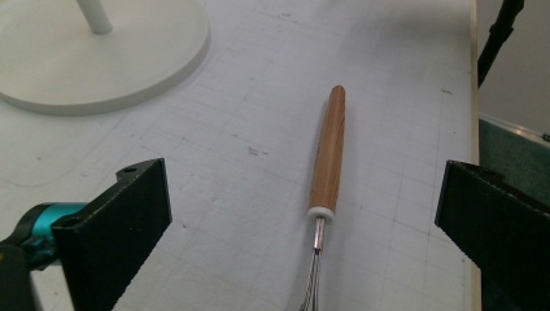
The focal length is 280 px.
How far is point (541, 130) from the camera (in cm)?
104.8
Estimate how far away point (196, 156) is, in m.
0.216
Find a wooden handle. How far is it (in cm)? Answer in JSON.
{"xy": [326, 183], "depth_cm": 18.1}
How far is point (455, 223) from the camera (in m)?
0.088
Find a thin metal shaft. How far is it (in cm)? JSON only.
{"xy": [311, 290], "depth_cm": 16.6}
